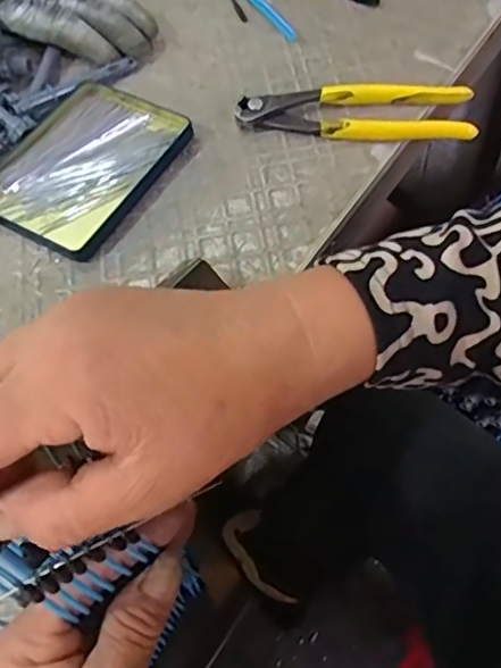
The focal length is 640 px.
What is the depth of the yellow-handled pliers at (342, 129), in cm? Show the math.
Edge pixels: (237, 123), (473, 123)
Physical size parallel to the image plane ≈ 16.7 cm
Apparent size = 473 - 237 = 236 px
Depth = focal length * physical size / apparent size = 640 * 16.7 / 236 = 45.3 cm
